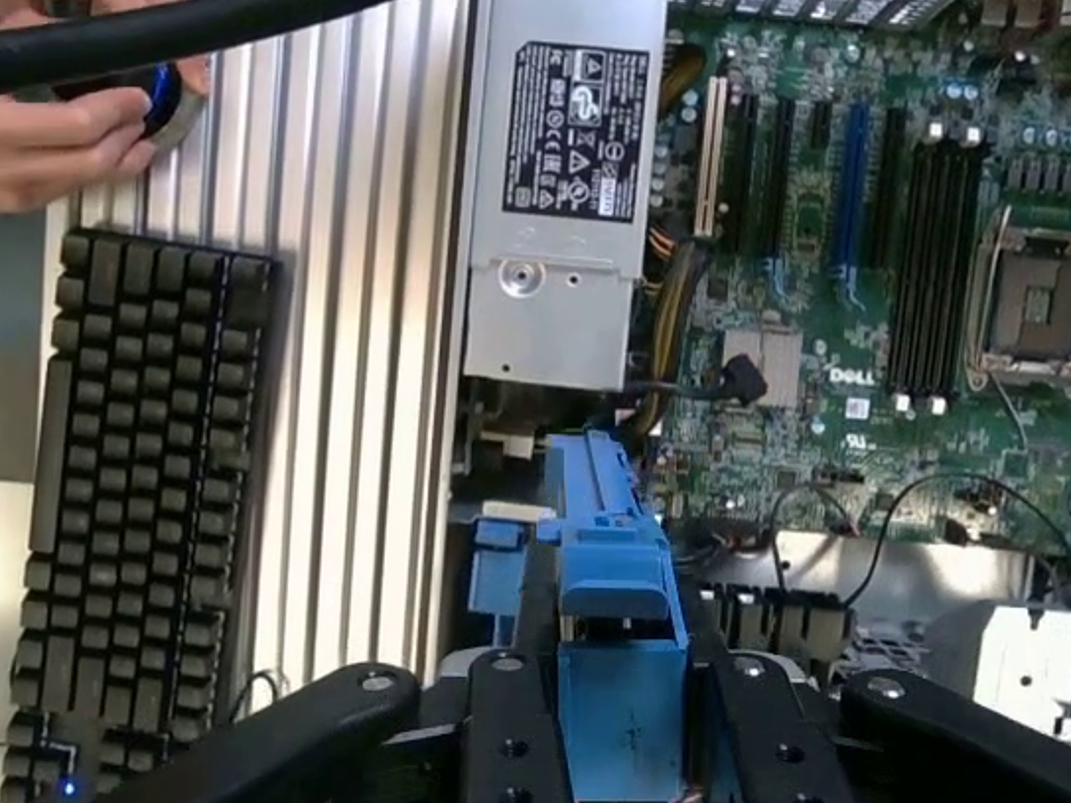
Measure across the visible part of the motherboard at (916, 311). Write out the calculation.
Physical size: about 29.1 cm
Endpoints: (916, 34), (916, 537)
Size in the image = 537 - 34 = 503 px
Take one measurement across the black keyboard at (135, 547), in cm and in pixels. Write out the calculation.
Physical size: about 12.6 cm
Endpoints: (29, 535), (237, 559)
Size in the image = sqrt((237 - 29)^2 + (559 - 535)^2) = 209 px
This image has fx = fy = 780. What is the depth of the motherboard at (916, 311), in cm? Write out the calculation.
Depth = focal length * physical size / size in the image = 780 * 29.1 / 503 = 45.1 cm
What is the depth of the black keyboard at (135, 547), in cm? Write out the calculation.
Depth = focal length * physical size / size in the image = 780 * 12.6 / 209 = 47.0 cm
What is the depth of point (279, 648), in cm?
49.6
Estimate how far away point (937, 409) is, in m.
0.434
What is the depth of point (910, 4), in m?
0.402
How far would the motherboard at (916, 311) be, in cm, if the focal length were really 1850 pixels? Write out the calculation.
Depth = focal length * physical size / size in the image = 1850 * 29.1 / 503 = 107.0 cm
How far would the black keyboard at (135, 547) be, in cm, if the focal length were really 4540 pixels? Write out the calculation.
Depth = focal length * physical size / size in the image = 4540 * 12.6 / 209 = 273.7 cm
